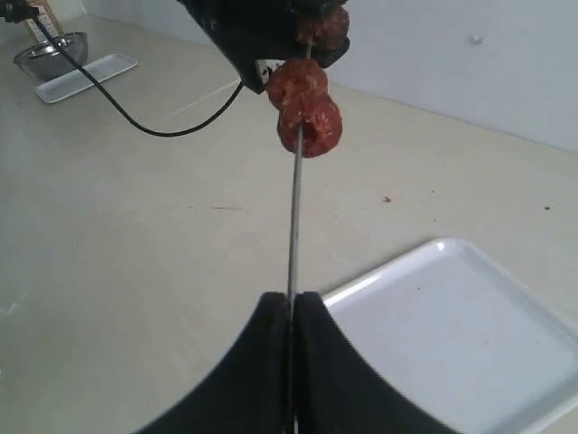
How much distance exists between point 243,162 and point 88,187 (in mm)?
268

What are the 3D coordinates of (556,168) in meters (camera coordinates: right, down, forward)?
(0.332, -0.038, 0.554)

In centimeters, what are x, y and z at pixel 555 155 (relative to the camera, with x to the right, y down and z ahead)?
(34.3, -5.7, 57.5)

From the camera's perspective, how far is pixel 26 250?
0.64 m

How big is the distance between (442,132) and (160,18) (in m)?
1.05

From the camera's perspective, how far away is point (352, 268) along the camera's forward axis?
19.28 inches

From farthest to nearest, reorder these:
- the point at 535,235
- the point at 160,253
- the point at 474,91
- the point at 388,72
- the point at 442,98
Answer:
the point at 388,72, the point at 442,98, the point at 474,91, the point at 160,253, the point at 535,235

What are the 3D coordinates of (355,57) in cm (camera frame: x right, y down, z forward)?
(12.1, -25.4, 79.9)

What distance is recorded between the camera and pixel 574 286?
41.7cm

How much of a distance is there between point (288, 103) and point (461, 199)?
45.9 centimetres

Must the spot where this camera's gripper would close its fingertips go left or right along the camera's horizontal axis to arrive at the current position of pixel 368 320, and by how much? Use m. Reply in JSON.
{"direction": "right", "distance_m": 0.077}

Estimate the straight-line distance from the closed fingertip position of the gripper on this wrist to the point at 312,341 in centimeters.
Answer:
3.1

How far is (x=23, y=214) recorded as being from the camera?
0.72m

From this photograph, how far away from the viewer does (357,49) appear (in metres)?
0.78

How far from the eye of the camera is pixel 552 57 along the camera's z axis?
0.54m

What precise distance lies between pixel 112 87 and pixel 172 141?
0.41 metres

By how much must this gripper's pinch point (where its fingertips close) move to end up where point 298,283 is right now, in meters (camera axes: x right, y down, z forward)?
(0.010, 0.058, 0.370)

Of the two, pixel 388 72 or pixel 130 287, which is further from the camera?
pixel 388 72

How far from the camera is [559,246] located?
457 mm

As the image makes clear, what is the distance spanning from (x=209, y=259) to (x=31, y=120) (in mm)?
754

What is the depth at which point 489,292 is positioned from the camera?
429mm

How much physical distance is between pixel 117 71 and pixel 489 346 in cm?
113.2

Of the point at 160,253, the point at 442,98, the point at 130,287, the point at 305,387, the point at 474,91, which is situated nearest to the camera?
the point at 305,387

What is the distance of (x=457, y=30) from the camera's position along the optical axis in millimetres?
618

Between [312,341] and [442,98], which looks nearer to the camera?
[312,341]

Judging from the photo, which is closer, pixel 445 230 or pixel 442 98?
pixel 445 230

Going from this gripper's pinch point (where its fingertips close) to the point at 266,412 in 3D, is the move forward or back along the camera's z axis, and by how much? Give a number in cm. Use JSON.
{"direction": "back", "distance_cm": 5.5}
